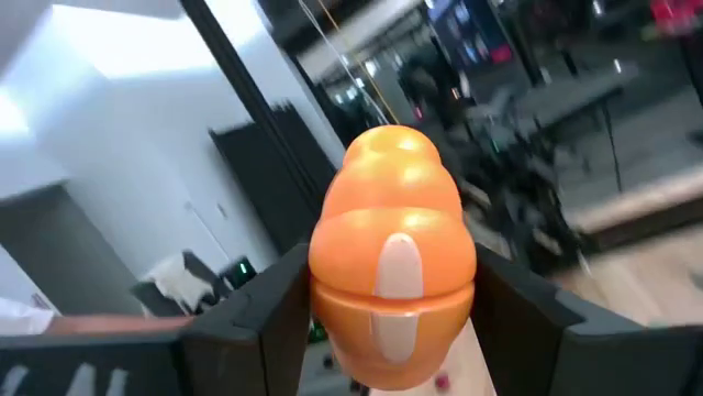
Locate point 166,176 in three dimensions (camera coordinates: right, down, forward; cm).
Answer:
(-146.4, -17.0, 269.3)

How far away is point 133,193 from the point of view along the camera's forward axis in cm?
274.8

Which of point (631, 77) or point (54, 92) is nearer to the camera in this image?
point (631, 77)

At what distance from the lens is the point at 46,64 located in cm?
256.8

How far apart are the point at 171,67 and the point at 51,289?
1.967 m

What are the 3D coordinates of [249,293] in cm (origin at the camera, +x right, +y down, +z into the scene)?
(-2.2, 1.9, 7.3)

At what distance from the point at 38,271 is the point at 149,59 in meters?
1.793

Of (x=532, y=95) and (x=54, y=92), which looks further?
(x=54, y=92)

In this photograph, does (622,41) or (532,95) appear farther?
(622,41)

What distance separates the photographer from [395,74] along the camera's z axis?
3.647m

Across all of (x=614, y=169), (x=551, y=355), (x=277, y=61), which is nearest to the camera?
(x=551, y=355)

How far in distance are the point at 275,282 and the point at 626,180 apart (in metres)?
2.947

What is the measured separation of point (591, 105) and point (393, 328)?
122.9cm

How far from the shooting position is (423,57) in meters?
3.543

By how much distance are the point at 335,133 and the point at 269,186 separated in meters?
1.036

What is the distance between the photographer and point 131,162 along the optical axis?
269.0 cm

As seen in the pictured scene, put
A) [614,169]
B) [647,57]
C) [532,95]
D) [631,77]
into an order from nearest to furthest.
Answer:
[631,77] → [532,95] → [614,169] → [647,57]

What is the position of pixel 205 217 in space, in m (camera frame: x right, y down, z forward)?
(-1.204, 0.145, 2.796)

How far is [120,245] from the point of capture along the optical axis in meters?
2.867

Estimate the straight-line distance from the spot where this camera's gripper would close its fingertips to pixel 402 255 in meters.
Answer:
0.031

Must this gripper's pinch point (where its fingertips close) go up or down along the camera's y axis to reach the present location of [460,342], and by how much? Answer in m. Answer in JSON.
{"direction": "down", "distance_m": 0.240}

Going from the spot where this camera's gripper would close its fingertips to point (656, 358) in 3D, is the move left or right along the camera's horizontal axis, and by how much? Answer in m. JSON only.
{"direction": "right", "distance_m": 0.027}

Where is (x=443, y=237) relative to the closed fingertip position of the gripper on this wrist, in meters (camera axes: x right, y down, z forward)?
(0.009, -0.010, -0.027)

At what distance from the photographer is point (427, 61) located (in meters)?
3.544

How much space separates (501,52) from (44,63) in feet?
10.208

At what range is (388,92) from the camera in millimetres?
3714

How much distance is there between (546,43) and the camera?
3.120 metres
